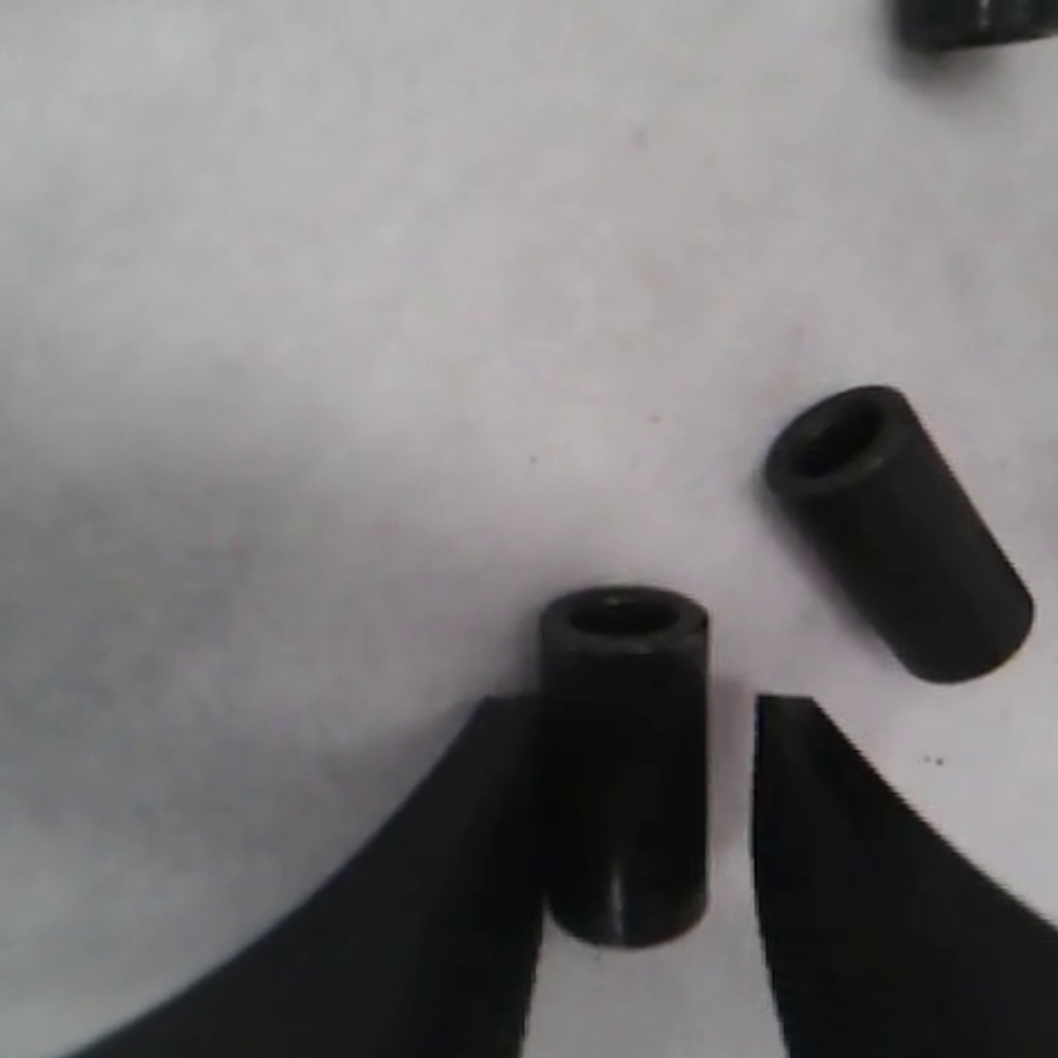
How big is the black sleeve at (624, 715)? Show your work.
True size ~ 3.5 cm
Edge pixels: (624, 588), (624, 947)
Size in pixels = 947 - 588 = 359 px
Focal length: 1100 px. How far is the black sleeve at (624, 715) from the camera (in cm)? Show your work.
Depth = focal length * true size / size in pixels = 1100 * 3.5 / 359 = 10.7 cm
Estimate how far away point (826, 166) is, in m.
0.122
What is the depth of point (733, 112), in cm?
11.5
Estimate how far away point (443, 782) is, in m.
0.096
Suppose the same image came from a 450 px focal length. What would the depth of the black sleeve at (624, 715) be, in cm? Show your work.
Depth = focal length * true size / size in pixels = 450 * 3.5 / 359 = 4.4 cm
